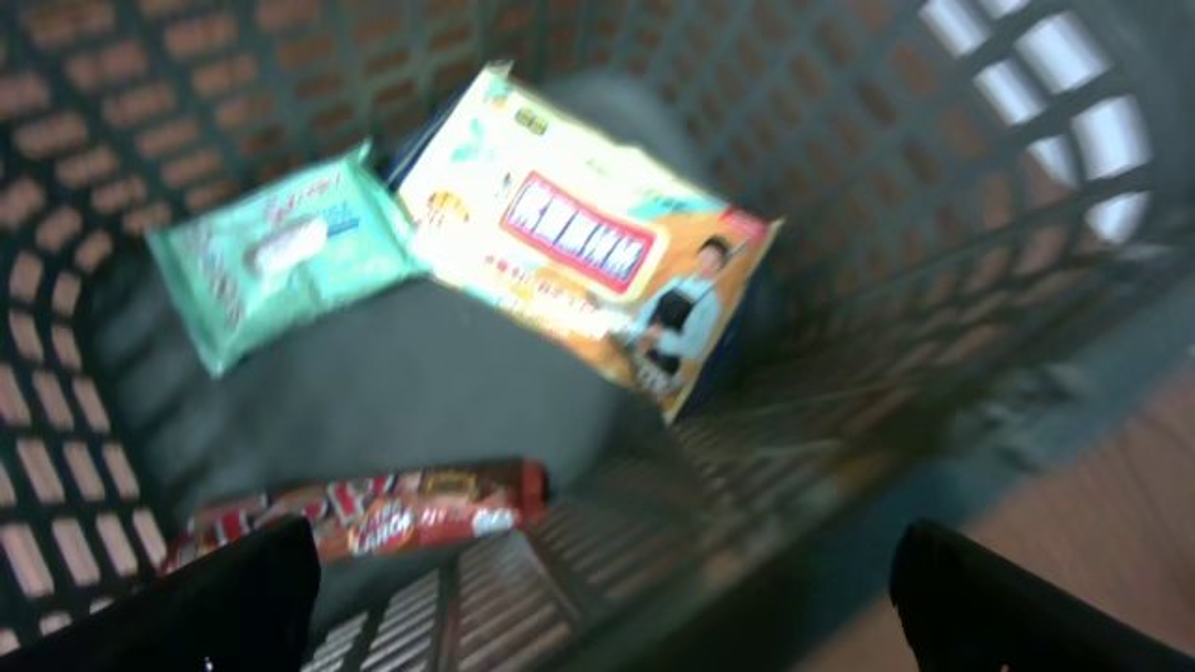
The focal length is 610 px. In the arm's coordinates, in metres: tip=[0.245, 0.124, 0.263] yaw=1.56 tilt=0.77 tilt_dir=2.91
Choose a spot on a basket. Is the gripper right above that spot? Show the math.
Basket: pixel (956, 131)
Spot straight below the gripper: (508, 526)
Error right in the picture ≈ 0.172 m
Error up in the picture ≈ 0.164 m
Picture right, in the arm's axes = (cos(yaw), sin(yaw)) = (cos(1.56), sin(1.56)) = (0.011, 1.000)
Picture up, in the arm's axes = (-sin(yaw), cos(yaw)) = (-1.000, 0.011)
Move = error right × picture right + error up × picture up = 0.172 × (0.011, 1.000) + 0.164 × (-1.000, 0.011) = (-0.162, 0.174) m
New position = tip + move = (0.245, 0.124) + (-0.162, 0.174) = (0.083, 0.298) m
Distance to move = √((-0.162)² + 0.174²) = 0.238 m
Lined up (within 0.02 m)? 0.238 ≥ 0.02, so no
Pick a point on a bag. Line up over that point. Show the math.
Bag: pixel (566, 230)
Spot straight below the gripper: (508, 526)
Error right in the picture ≈ 0.024 m
Error up in the picture ≈ 0.162 m
Picture right, in the arm's axes = (cos(yaw), sin(yaw)) = (cos(1.56), sin(1.56)) = (0.011, 1.000)
Picture up, in the arm's axes = (-sin(yaw), cos(yaw)) = (-1.000, 0.011)
Move = error right × picture right + error up × picture up = 0.024 × (0.011, 1.000) + 0.162 × (-1.000, 0.011) = (-0.162, 0.026) m
New position = tip + move = (0.245, 0.124) + (-0.162, 0.026) = (0.083, 0.150) m
Distance to move = √((-0.162)² + 0.026²) = 0.164 m
Lined up before the move (within 0.02 m)? 0.164 ≥ 0.02, so no
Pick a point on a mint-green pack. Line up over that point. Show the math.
Mint-green pack: pixel (295, 251)
Spot straight below the gripper: (508, 526)
Error right in the picture ≈ -0.118 m
Error up in the picture ≈ 0.137 m
Picture right, in the arm's axes = (cos(yaw), sin(yaw)) = (cos(1.56), sin(1.56)) = (0.011, 1.000)
Picture up, in the arm's axes = (-sin(yaw), cos(yaw)) = (-1.000, 0.011)
Move = error right × picture right + error up × picture up = -0.118 × (0.011, 1.000) + 0.137 × (-1.000, 0.011) = (-0.138, -0.116) m
New position = tip + move = (0.245, 0.124) + (-0.138, -0.116) = (0.107, 0.008) m
Distance to move = √((-0.138)² + (-0.116)²) = 0.180 m
Lined up before the move (within 0.02 m)? 0.180 ≥ 0.02, so no
